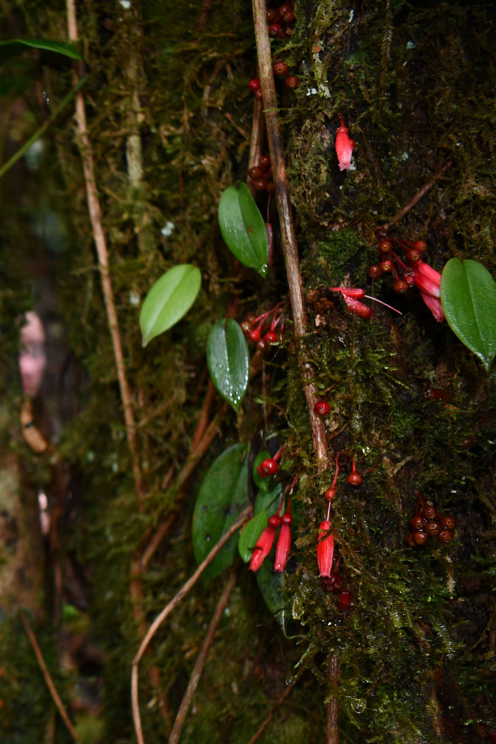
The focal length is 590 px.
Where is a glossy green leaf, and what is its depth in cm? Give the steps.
Location: (221, 508)
Endpoints: (204, 579), (236, 444)
Apparent size = √((236 − 204)² + (579 − 444)²) = 139 px
True size ≈ 6.7 cm
Depth = focal length × true size / apparent size = 590 × 6.7 / 139 = 28.4 cm
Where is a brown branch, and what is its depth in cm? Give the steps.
Location: (415, 198)
Endpoints: (385, 229), (451, 163)
Apparent size = √((451 − 385)² + (229 − 163)²) = 93 px
True size ≈ 4.1 cm
Depth = focal length × true size / apparent size = 590 × 4.1 / 93 = 26.0 cm
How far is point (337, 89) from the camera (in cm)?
24.6
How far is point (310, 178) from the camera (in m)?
0.25
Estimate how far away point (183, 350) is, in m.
0.32
